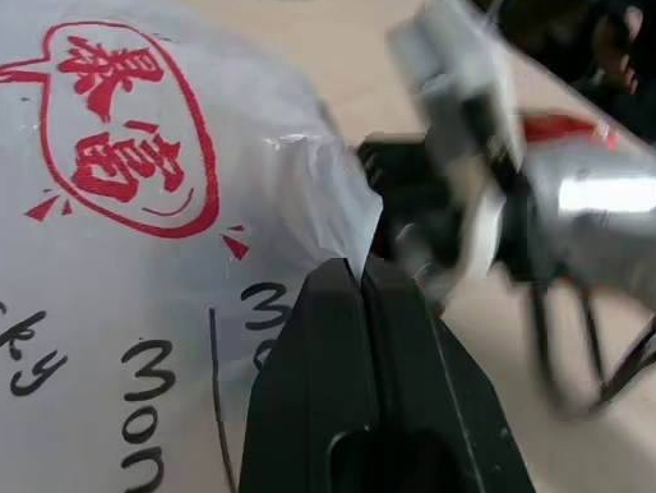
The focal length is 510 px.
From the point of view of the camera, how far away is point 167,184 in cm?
12.6

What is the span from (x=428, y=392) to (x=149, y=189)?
90 millimetres

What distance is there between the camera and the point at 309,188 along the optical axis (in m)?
0.11

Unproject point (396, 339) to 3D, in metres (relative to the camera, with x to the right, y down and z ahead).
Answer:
(0.009, 0.013, 0.069)

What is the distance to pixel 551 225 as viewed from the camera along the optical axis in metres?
0.20

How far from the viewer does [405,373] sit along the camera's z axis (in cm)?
6.5

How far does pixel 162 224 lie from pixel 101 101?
0.05 m

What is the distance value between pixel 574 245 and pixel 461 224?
66 millimetres

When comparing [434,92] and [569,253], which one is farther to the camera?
[569,253]

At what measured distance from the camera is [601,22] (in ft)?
2.98

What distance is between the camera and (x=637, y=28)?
90.1cm

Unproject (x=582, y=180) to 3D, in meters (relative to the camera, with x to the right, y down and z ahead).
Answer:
(0.103, -0.027, 0.209)

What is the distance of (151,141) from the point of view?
13.3 cm

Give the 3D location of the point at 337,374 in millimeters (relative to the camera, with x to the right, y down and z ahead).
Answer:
(1, 16, 63)

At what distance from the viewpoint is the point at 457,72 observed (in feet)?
0.50

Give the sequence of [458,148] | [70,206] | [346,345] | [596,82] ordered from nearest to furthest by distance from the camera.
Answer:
1. [346,345]
2. [70,206]
3. [458,148]
4. [596,82]

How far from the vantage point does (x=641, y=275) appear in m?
0.21

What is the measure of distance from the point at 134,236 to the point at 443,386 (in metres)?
0.08

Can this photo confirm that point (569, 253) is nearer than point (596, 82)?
Yes

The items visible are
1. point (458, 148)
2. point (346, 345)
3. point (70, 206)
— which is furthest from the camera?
point (458, 148)

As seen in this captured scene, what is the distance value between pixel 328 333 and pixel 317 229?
1.60 inches

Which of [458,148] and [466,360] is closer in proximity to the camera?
[466,360]
